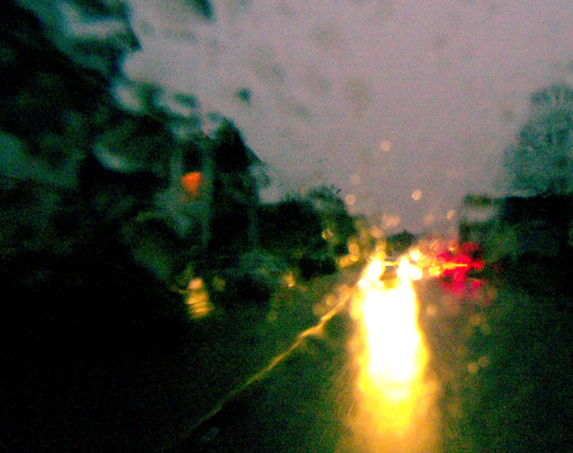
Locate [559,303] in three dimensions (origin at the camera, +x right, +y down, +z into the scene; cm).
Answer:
(941, 262, 1487)

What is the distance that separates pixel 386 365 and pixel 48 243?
10107 millimetres

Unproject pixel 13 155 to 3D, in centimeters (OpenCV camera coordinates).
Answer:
(-582, -151, 1314)

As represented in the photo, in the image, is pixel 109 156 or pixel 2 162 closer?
pixel 2 162

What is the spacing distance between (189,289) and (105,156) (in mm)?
9543

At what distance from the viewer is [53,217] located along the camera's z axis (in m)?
14.3

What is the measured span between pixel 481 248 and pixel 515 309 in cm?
5604

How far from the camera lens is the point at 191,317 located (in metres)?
9.00

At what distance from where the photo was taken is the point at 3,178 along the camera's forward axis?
42.2 feet

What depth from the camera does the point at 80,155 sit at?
50.7ft

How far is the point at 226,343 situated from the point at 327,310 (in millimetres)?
5741

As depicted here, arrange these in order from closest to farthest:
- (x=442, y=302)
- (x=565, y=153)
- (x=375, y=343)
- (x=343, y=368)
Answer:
(x=343, y=368) → (x=375, y=343) → (x=442, y=302) → (x=565, y=153)

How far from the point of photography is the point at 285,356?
8.39m

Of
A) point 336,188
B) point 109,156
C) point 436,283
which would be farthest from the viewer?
point 336,188

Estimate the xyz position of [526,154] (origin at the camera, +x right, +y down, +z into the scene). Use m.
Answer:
(11.63, -3.52, 21.70)

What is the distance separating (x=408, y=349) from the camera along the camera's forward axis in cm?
831

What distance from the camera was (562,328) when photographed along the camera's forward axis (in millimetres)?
9595

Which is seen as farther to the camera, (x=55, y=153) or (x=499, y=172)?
(x=499, y=172)

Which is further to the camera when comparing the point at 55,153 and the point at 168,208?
the point at 168,208

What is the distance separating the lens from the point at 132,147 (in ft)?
59.5

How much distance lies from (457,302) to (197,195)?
56.7 feet

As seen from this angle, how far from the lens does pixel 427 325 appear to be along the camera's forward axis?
35.7ft

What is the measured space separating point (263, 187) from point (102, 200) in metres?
19.5
